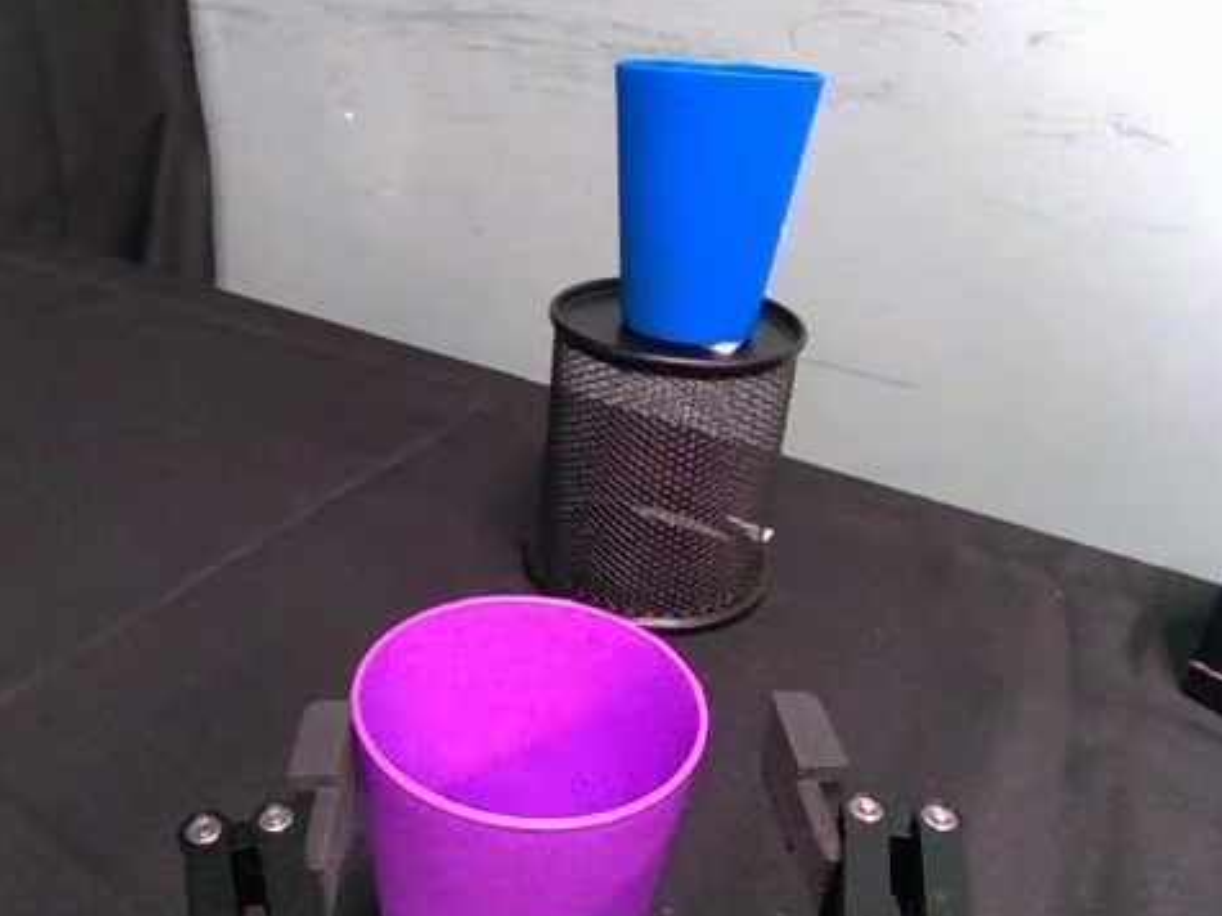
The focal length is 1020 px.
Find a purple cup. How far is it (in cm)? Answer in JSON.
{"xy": [531, 729], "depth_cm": 17.8}
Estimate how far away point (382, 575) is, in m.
0.363
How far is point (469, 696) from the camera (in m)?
0.176
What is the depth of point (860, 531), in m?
0.413
